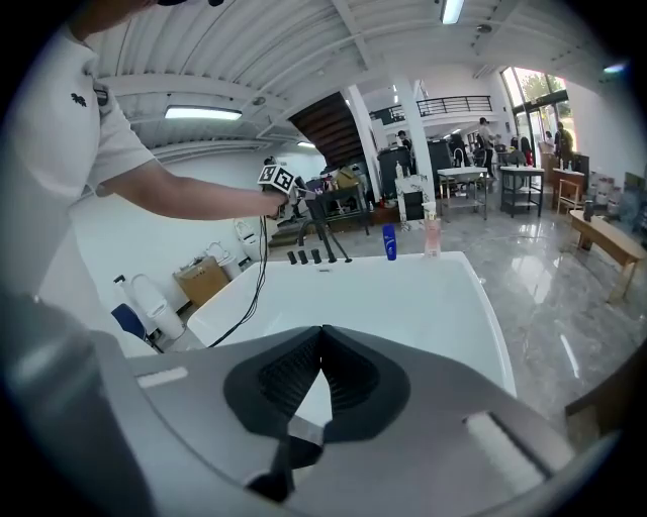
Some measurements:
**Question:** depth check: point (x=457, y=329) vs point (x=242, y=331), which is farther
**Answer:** Point (x=242, y=331) is the more distant one.

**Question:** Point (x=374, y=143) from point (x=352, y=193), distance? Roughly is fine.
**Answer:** 2.0 m

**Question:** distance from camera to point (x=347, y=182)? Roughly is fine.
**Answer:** Close to 2.6 m.

